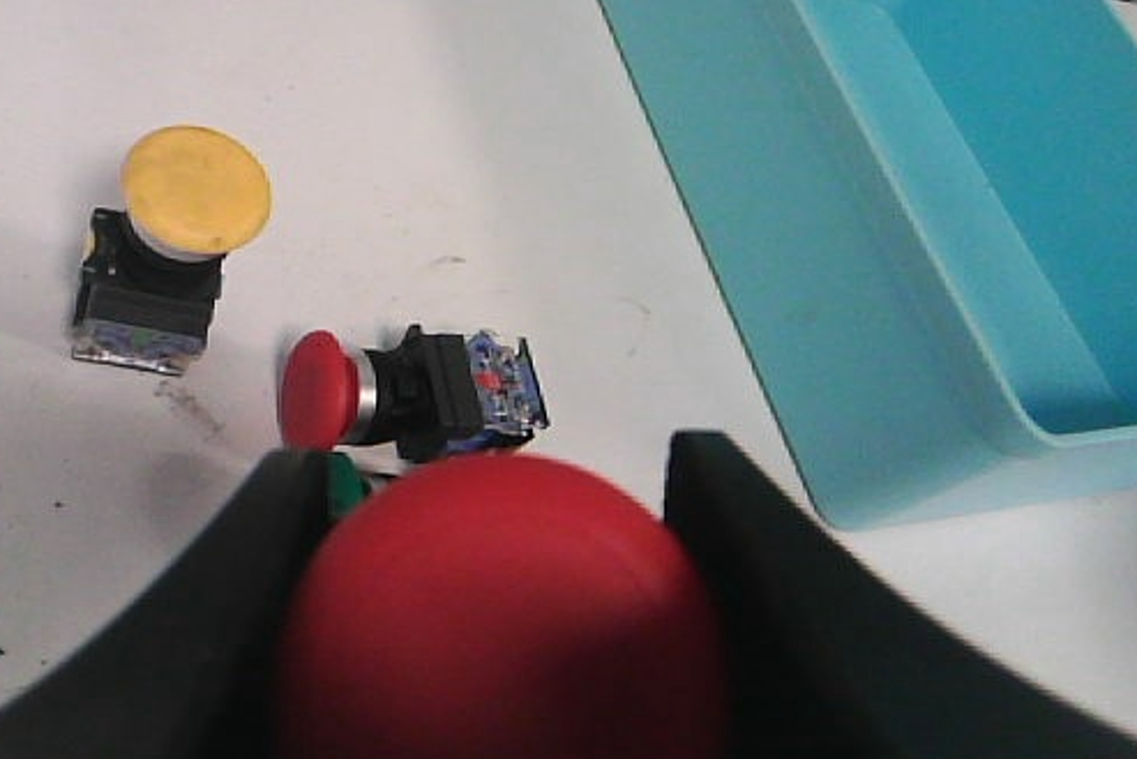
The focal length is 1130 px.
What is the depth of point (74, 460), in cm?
30.0
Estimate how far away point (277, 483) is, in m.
0.10
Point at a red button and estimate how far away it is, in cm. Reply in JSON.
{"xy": [497, 644], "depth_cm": 8.9}
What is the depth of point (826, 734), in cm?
7.4
